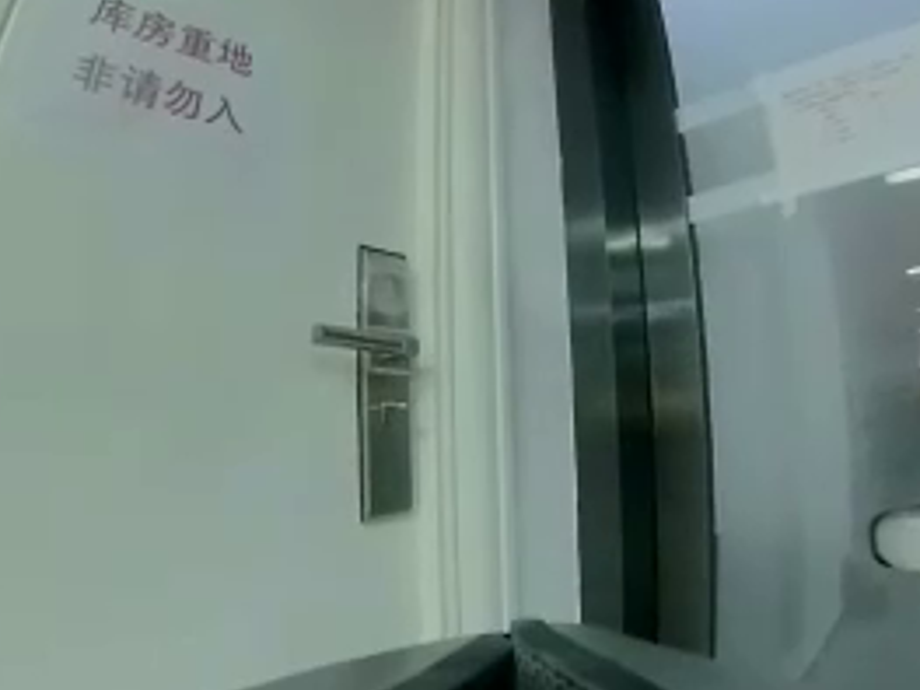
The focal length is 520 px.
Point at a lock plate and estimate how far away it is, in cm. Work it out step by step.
Location: (379, 394)
Endpoints: (386, 253), (386, 516)
Apparent span = 516 - 253 = 263 px
True span ≈ 33.3 cm
Depth = focal length · true span / apparent span = 520 · 33.3 / 263 = 65.8 cm
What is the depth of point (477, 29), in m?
0.79
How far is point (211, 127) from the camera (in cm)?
49.9
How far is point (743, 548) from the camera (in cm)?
82.6
